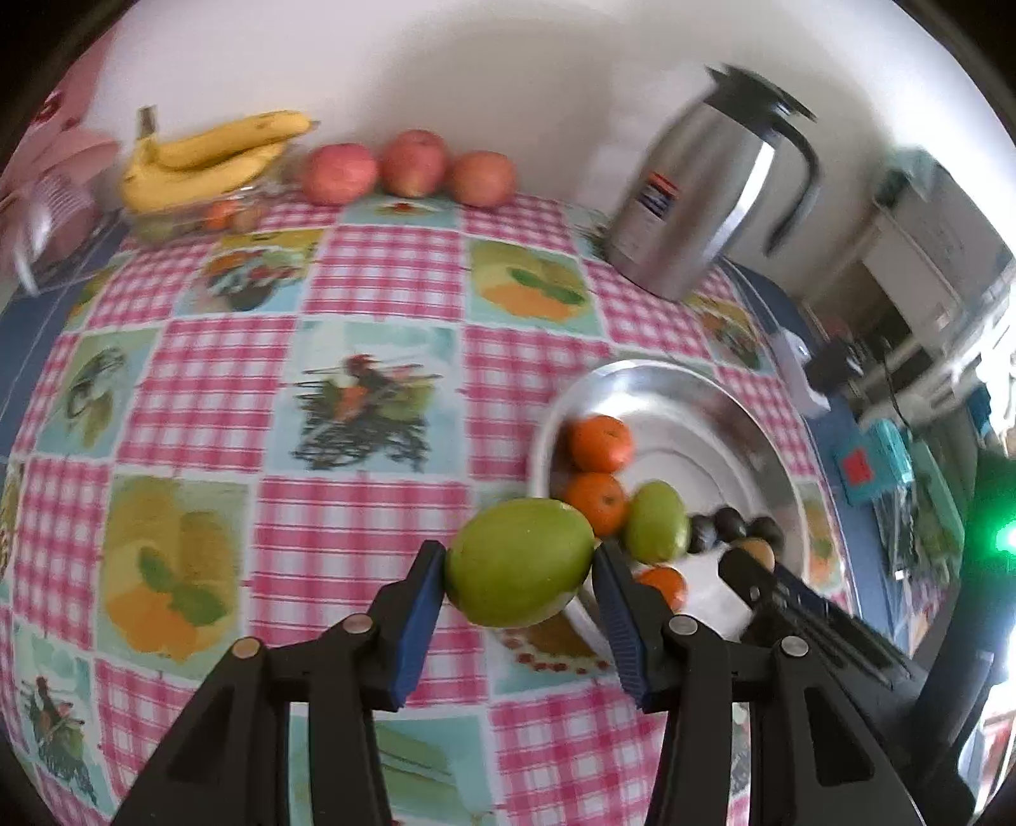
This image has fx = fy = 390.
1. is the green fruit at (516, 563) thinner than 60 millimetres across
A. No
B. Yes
B. Yes
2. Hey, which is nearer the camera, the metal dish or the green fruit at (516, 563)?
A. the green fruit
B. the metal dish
A. the green fruit
